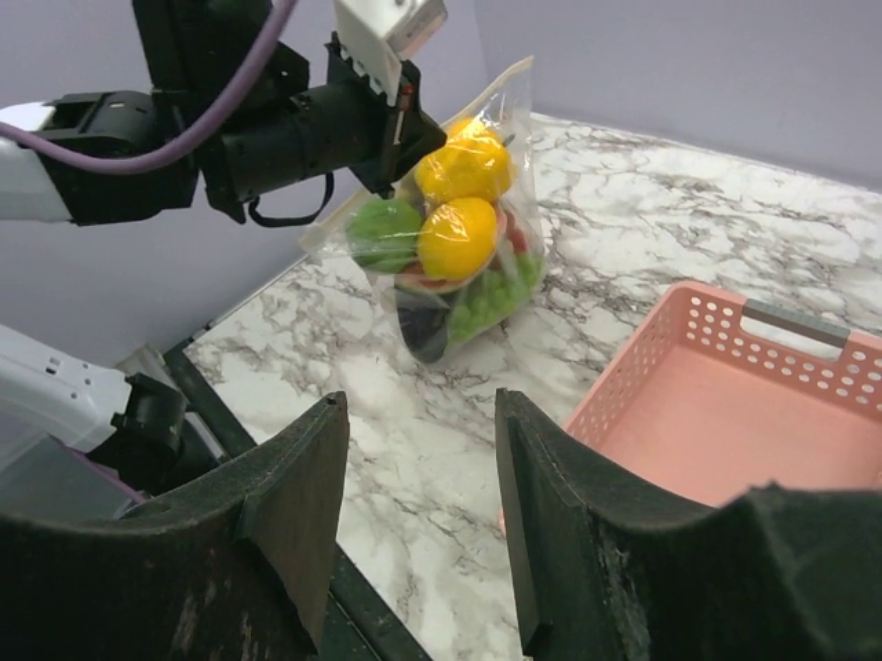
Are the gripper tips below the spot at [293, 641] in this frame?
No.
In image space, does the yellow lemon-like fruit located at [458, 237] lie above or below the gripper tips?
Above.
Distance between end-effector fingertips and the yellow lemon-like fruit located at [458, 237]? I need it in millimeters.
348 millimeters.
